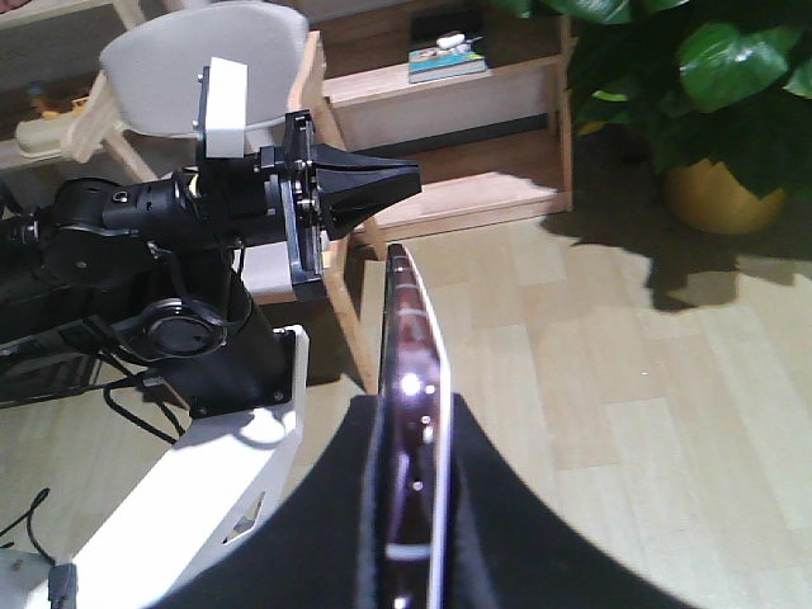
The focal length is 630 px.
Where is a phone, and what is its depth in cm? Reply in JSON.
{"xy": [409, 316], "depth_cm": 12.9}
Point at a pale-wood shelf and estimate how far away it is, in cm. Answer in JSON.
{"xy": [471, 202], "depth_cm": 178.4}
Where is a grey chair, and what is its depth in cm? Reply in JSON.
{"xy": [190, 58], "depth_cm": 134.5}
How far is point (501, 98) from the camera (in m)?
1.845
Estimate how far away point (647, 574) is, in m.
1.120
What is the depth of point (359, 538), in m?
0.071
